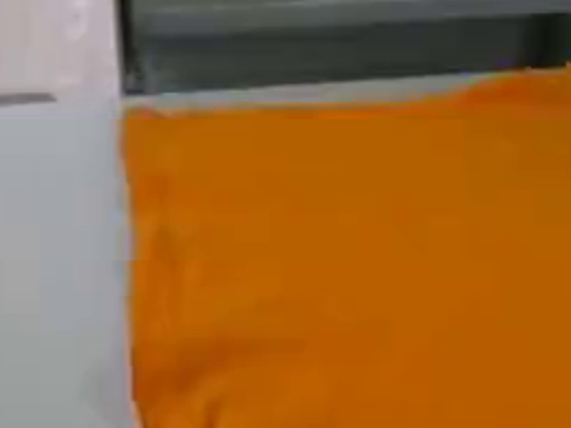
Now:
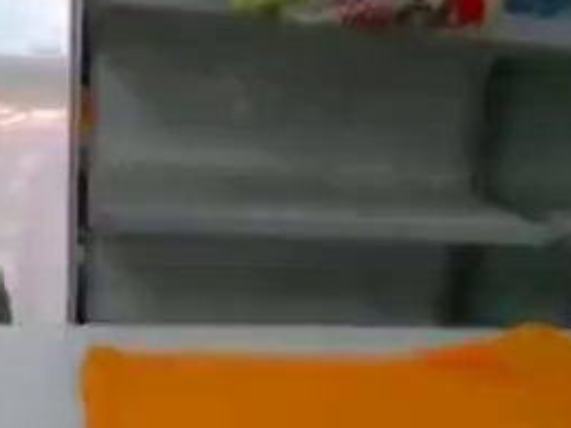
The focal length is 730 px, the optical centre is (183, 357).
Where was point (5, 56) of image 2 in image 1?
out of view
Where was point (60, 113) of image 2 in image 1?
out of view
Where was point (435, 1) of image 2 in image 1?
out of view
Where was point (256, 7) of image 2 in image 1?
out of view
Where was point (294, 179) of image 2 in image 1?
out of view
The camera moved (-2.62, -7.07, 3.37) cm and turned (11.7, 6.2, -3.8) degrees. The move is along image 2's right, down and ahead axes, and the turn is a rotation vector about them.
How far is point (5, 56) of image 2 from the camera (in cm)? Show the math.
Same point in image 1: out of view, so can't triangulate
Depth by eye ≈ 166.1 cm
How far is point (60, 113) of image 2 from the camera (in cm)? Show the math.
Same point in image 1: out of view, so can't triangulate
Depth by eye ≈ 171.2 cm
